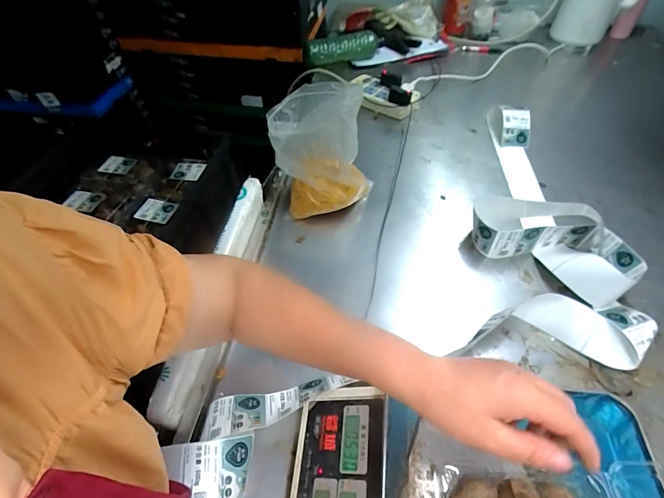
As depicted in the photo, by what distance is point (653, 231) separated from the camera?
23.84 inches

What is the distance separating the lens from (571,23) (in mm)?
1067

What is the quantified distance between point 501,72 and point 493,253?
71.6cm

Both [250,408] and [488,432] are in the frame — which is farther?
[250,408]

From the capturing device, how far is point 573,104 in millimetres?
1089

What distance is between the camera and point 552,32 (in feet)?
3.608

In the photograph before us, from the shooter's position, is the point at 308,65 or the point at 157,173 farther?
the point at 308,65

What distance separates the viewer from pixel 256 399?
43.5cm

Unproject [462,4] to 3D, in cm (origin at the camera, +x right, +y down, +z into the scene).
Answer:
(40.2, -75.3, 107.7)

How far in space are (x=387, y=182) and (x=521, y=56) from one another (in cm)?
70.6

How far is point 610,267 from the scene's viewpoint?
0.495 m

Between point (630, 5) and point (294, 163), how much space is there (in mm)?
1140

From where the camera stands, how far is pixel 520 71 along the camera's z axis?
41.09 inches

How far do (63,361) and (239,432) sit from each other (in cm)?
25.8

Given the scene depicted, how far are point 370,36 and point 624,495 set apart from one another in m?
1.132

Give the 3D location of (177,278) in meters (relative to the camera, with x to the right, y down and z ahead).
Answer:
(-0.113, 0.022, 0.254)

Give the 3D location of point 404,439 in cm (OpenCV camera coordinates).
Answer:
(6.9, 18.0, 33.0)

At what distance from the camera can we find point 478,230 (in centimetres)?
58.4

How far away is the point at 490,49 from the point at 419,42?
251 millimetres

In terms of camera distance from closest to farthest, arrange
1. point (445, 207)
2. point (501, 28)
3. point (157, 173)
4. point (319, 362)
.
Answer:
point (319, 362) < point (445, 207) < point (157, 173) < point (501, 28)

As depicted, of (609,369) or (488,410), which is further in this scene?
(609,369)

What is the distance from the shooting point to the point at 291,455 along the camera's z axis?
41.3 cm

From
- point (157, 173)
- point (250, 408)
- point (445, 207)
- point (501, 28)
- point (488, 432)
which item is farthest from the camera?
point (501, 28)
